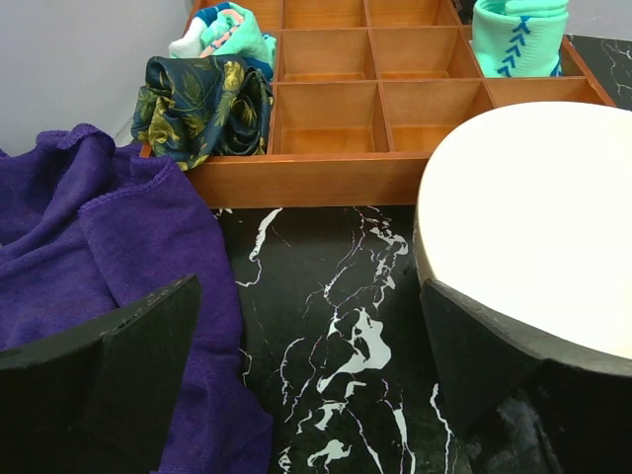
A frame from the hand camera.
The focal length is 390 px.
Let me know the depth of the brown wooden compartment tray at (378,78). Give it in m. Digits only.
Answer:
0.322
How far to the side of the end effector does the brown wooden compartment tray lie, in m? Digits only. Use signs: + is right.
Answer:
+0.052
